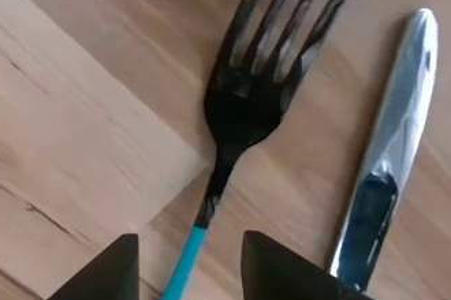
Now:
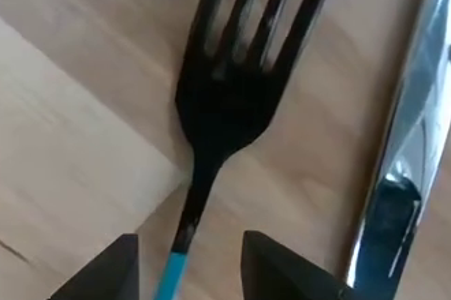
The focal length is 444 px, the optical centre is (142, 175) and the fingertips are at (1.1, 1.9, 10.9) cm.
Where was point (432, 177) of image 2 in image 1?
[407, 173]
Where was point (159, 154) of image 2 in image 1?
[186, 145]
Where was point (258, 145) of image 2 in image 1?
[269, 141]
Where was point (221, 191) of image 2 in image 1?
[236, 178]
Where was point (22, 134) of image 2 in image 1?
[72, 125]
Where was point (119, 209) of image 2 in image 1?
[151, 190]
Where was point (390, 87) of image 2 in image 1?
[376, 100]
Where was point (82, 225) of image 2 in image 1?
[118, 203]
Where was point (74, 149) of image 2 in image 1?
[116, 139]
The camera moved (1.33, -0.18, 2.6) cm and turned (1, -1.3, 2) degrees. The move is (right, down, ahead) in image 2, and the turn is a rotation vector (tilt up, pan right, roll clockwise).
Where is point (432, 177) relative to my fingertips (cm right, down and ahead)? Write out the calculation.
Same point in image 1: (407, 173)
Lens distortion: small, but the shift is too small to rely on once the turn is undone
Depth ≈ 11.1 cm
Right of the camera = (x - centre x) × depth / focal length = (432 - 142) × 11.1 / 444 = 7.2 cm
Down from the camera = (y - centre y) × depth / focal length = (177 - 175) × 11.1 / 444 = 0.0 cm
Offset = (right, down, depth) - fingertips = (7.2, 0.0, 11.1) - (1.1, 1.9, 10.9) = (6.1, -1.9, 0.2) cm
Between the fingers? no
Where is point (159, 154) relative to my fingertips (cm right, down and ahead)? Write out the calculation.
Same point in image 1: (186, 145)
Lens distortion: small
With the camera's turn undone = (186, 145) rotated by (-1, 1.3, -2) degrees = (195, 151)
Shift in x = 195 - 159 = 36 px
Pixels from centre = 195 - 142 = 53 px
Depth = (focal length × move right - pixels from centre × move ahead) / shift = (444 × 1.33 - 53 × 2.6) / 36 = (590.52 - 137.8) / 36 = 452.72 / 36 = 12.6 cm
Right of the camera = (x - centre x) × depth / focal length = (159 - 142) × 12.6 / 444 = 0.5 cm
Down from the camera = (y - centre y) × depth / focal length = (154 - 175) × 12.6 / 444 = -0.6 cm
Offset = (right, down, depth) - fingertips = (0.5, -0.6, 12.6) - (1.1, 1.9, 10.9) = (-0.6, -2.5, 1.7) cm
Between the fingers? no
